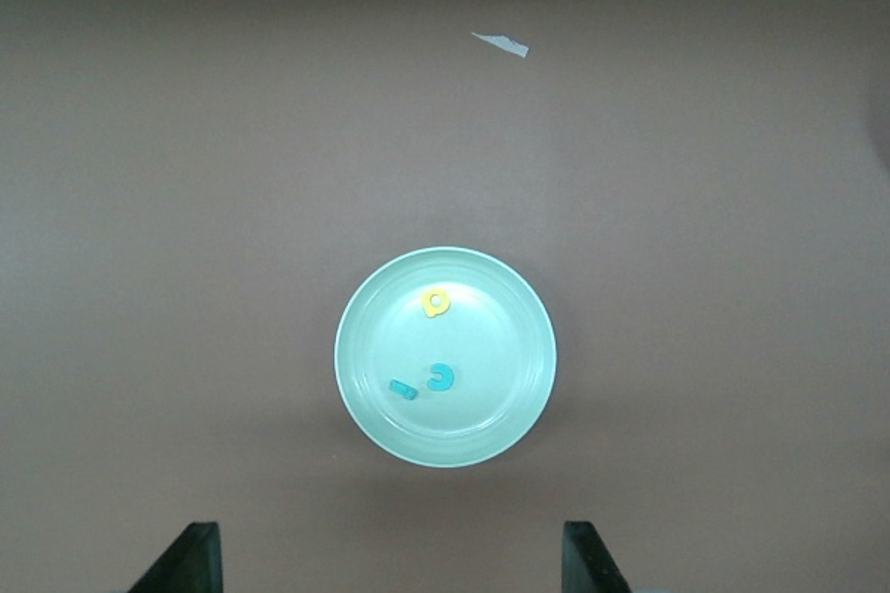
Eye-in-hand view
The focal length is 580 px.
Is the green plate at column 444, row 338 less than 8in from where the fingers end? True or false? false
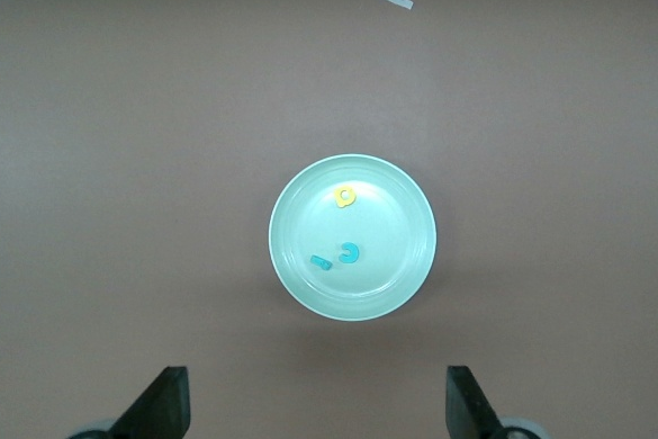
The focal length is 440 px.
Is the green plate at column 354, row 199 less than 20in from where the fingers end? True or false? true
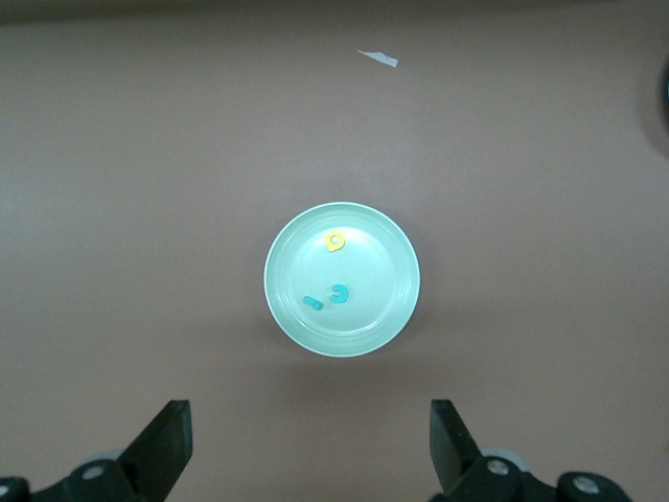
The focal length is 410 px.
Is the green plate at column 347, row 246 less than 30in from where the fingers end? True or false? true
